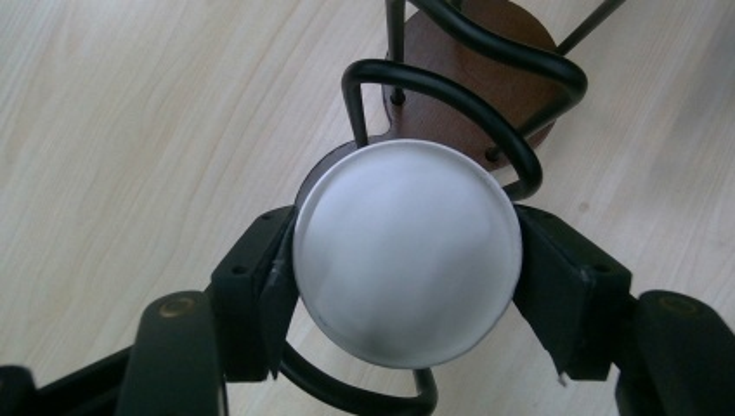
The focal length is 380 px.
The depth of the top cup at column 408, row 252 is 8.4 centimeters.
The distance from the camera to the surface at column 643, row 96 is 22.7 centimeters.
The depth of the surface at column 293, row 396 is 22.4 centimeters.
The z-distance from the camera to the surface at column 630, row 177 is 22.5 centimeters.
Between the top cup at column 408, row 252 and the surface at column 630, row 177, the distance is 20.7 centimeters.
The distance from the camera to the surface at column 37, row 165 is 23.7 centimeters.
